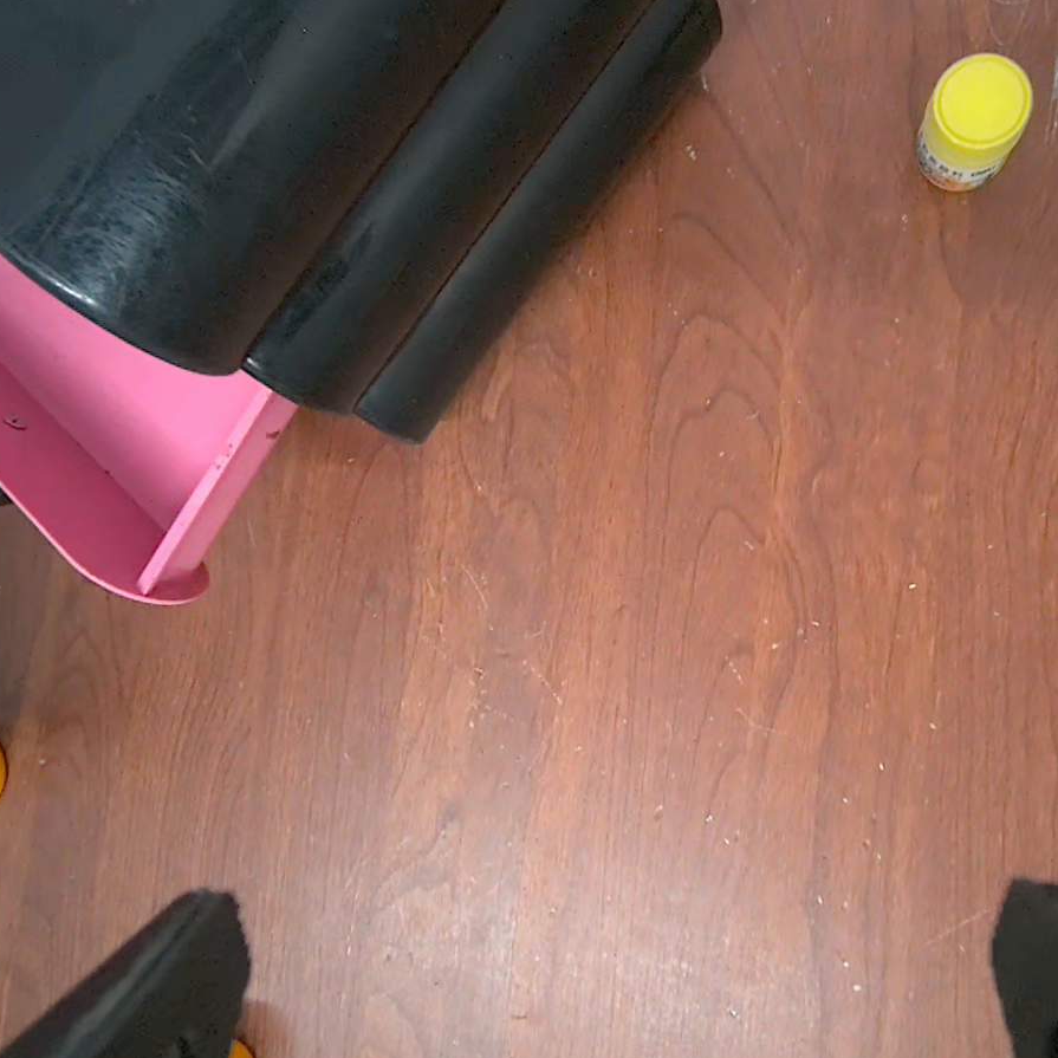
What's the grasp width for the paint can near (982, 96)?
The paint can near (982, 96) is roughly 0.032 metres across.
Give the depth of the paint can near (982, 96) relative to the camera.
The depth of the paint can near (982, 96) is 0.276 metres.
